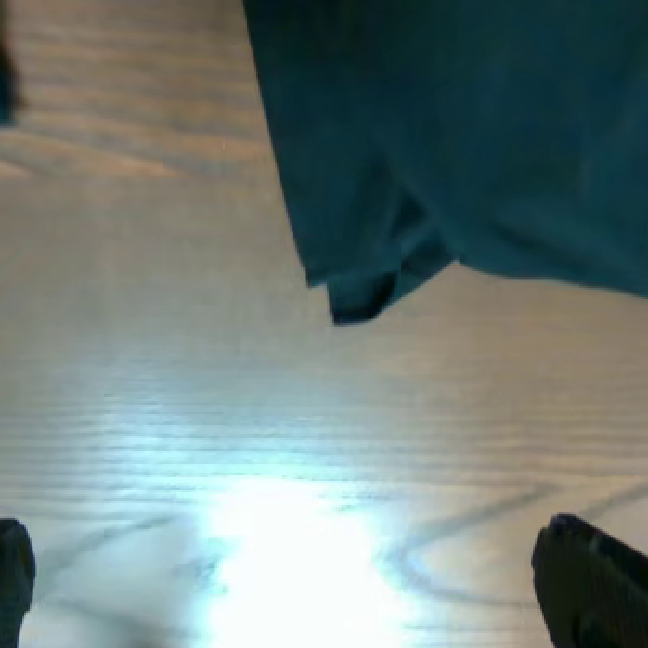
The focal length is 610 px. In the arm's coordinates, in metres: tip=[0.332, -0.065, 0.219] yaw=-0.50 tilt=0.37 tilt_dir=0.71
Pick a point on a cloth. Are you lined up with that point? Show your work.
Cloth: pixel (613, 145)
Going straight down, the gripper lands at: (227, 351)
Gap right in the picture ≈ 0.210 m
Gap up in the picture ≈ 0.112 m
Picture right, in the arm's axes = (cos(yaw), sin(yaw)) = (cos(-0.50), sin(-0.50)) = (0.878, -0.479)
Picture up, in the arm's axes = (-sin(yaw), cos(yaw)) = (0.479, 0.878)
Move = gap right × picture right + gap up × picture up = 0.210 × (0.878, -0.479) + 0.112 × (0.479, 0.878) = (0.238, -0.002) m
New position = tip + move = (0.332, -0.065) + (0.238, -0.002) = (0.570, -0.067) m
Length of the move = √(0.238² + (-0.002)²) = 0.238 m
Lined up (within 0.02 m)? 0.238 ≥ 0.02, so no
